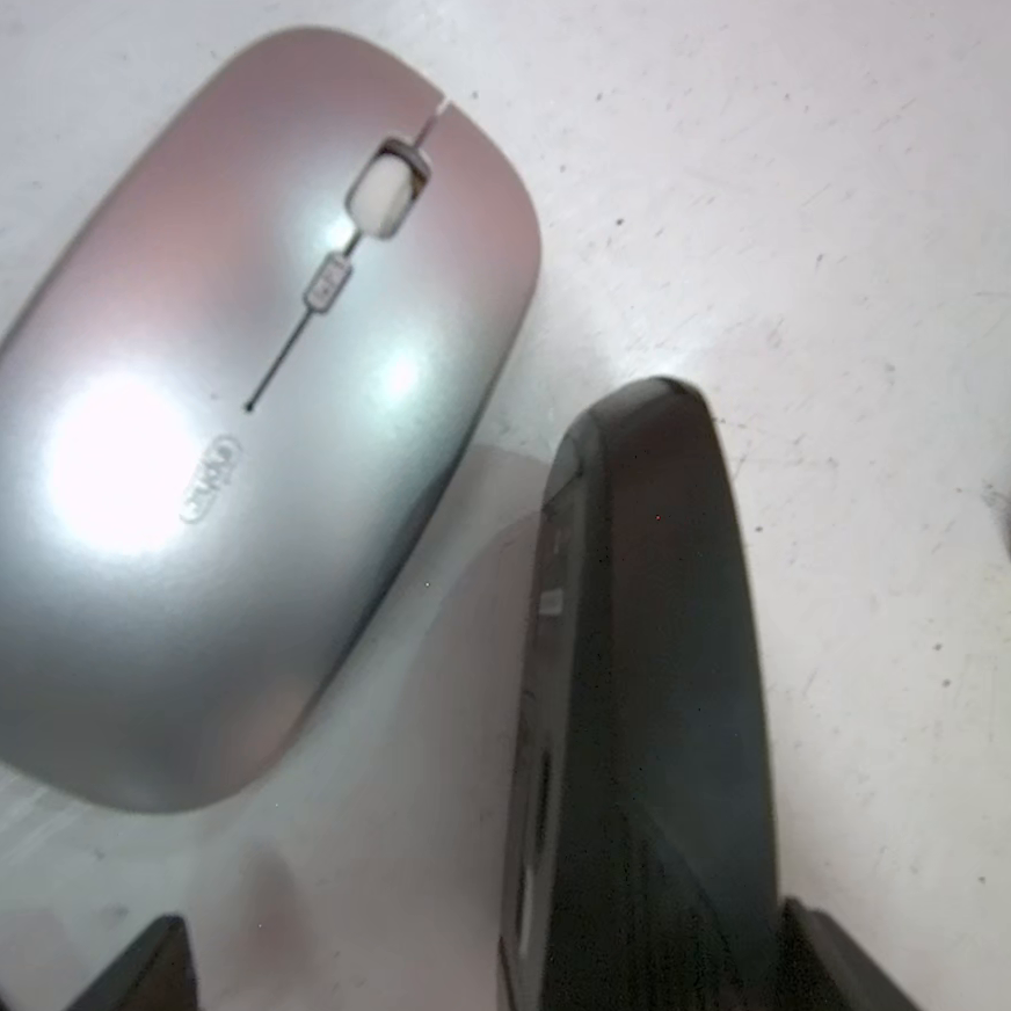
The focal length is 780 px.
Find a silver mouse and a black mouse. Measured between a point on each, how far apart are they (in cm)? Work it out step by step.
Silver mouse: pixel (217, 423), depth: about 9.6 cm
Black mouse: pixel (640, 782), depth: about 7.9 cm
Gap in the image plane: about 6.1 cm
Depth gap = 9.6 - 7.9 = 1.7 cm
Distance = sqrt(gap in the image plane^2 + depth gap^2) = sqrt(6.1^2 + 1.7^2) = 6.3 cm
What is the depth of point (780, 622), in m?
0.156
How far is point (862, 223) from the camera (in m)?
0.169
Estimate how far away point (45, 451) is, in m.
0.091
